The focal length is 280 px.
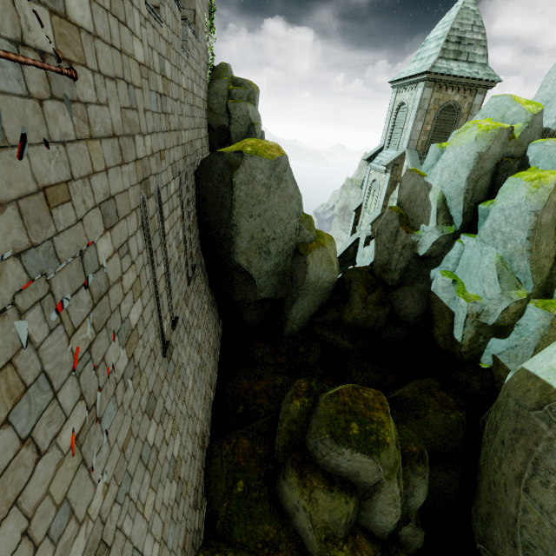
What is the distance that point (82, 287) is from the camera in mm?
3107

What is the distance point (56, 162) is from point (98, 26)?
2.01 metres

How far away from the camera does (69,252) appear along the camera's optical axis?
9.38 feet

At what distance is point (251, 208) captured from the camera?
945cm

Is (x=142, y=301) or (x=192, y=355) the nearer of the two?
(x=142, y=301)

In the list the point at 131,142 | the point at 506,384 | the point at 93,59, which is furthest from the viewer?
the point at 506,384

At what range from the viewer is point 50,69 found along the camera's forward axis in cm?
249

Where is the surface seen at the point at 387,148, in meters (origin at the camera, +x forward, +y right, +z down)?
(24.73, 9.70, -11.56)

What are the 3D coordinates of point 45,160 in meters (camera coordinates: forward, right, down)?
(2.47, -2.07, -1.05)

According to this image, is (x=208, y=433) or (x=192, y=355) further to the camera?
(x=208, y=433)

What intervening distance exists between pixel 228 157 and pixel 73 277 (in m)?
7.06

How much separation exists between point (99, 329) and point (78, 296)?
0.65 metres

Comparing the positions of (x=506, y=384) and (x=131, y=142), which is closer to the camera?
(x=131, y=142)

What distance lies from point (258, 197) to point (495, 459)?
376 inches

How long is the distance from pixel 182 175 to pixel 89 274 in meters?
5.60

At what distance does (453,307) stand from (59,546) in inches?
495

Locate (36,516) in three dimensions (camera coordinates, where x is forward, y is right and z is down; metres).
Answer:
(2.48, -2.15, 2.13)

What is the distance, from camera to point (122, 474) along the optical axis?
4.32 m

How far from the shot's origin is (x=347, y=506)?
667cm

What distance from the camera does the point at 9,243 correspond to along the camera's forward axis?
2117mm

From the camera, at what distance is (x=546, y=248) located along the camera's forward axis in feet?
30.2

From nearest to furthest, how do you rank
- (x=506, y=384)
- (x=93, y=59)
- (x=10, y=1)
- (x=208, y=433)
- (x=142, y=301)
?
(x=10, y=1), (x=93, y=59), (x=142, y=301), (x=506, y=384), (x=208, y=433)

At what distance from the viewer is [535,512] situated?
539 centimetres
